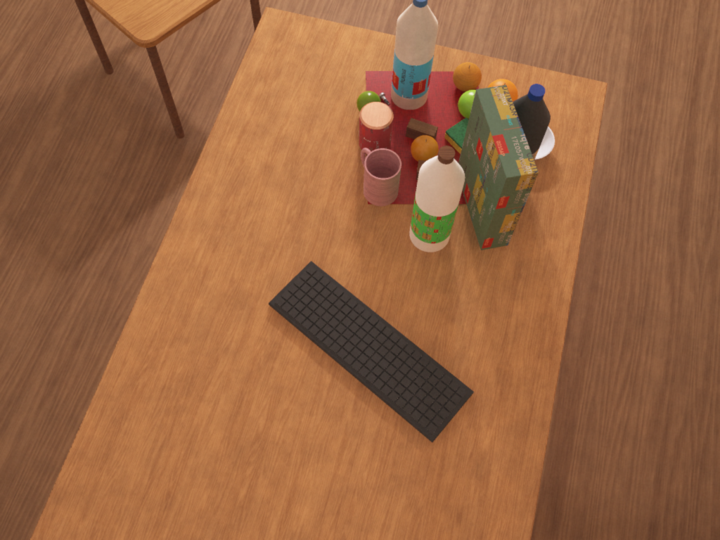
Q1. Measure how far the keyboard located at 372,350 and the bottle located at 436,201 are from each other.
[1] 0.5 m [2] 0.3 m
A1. [2] 0.3 m

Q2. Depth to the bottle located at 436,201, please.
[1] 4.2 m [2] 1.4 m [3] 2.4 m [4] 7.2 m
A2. [2] 1.4 m

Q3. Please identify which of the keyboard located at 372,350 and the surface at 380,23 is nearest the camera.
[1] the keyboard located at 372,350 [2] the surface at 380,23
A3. [1] the keyboard located at 372,350

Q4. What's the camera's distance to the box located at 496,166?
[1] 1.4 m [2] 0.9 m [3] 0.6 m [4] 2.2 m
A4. [1] 1.4 m

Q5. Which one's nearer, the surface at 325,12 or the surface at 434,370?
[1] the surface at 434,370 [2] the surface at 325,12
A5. [1] the surface at 434,370

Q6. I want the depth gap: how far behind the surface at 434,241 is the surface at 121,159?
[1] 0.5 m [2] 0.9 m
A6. [2] 0.9 m

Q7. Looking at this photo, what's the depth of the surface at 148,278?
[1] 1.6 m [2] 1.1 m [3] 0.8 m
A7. [1] 1.6 m

